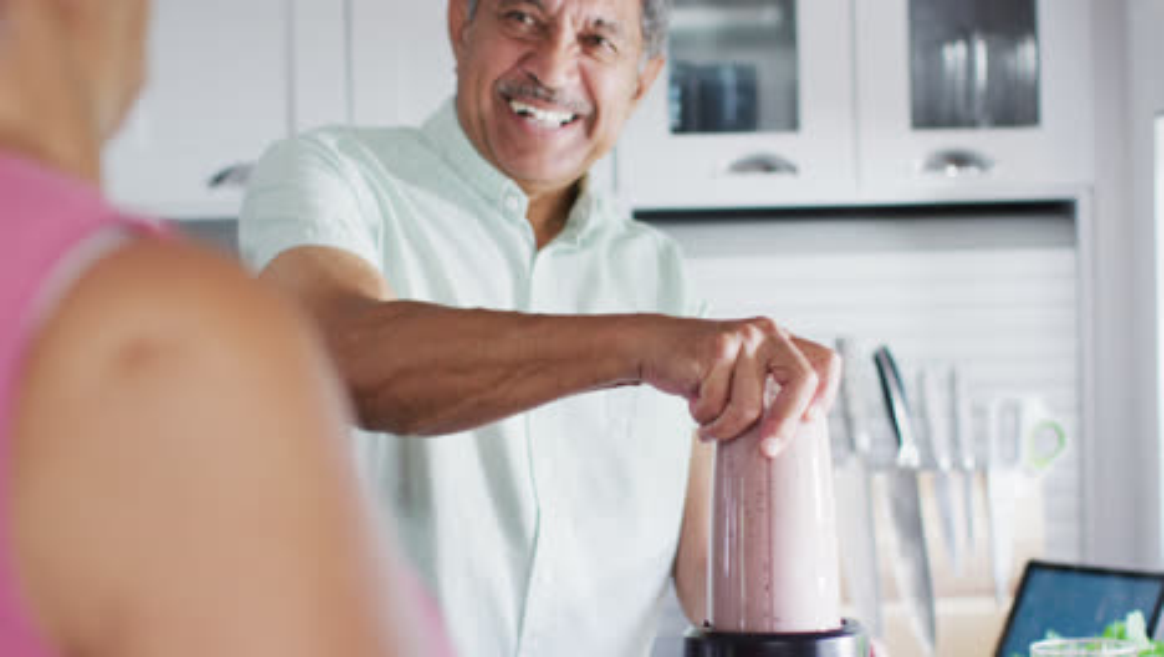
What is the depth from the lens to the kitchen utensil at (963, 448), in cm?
228.5
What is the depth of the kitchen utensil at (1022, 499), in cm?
231.1
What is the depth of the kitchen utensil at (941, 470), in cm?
225.0
